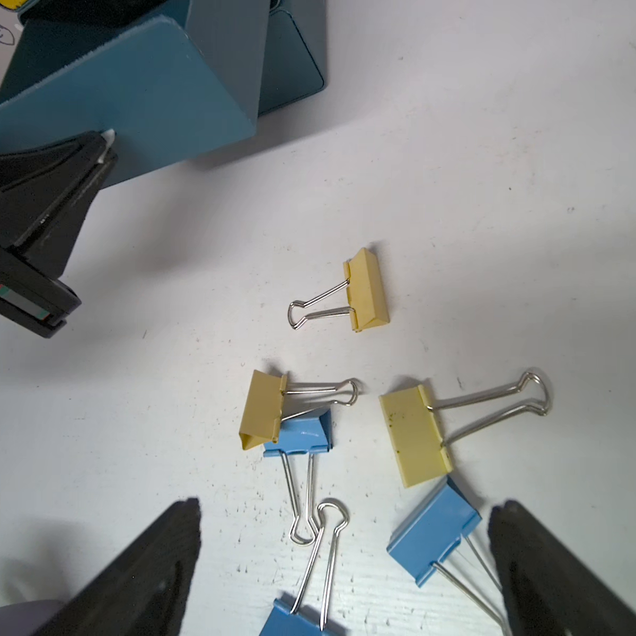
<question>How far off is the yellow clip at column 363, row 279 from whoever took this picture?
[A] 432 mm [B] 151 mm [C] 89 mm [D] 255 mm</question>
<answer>D</answer>
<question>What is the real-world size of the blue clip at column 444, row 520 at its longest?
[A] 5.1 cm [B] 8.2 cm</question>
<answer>A</answer>
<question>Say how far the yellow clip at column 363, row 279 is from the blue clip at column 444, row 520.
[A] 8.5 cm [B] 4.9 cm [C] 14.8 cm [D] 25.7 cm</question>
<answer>C</answer>
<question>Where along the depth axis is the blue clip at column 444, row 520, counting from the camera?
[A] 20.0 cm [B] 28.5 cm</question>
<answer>A</answer>
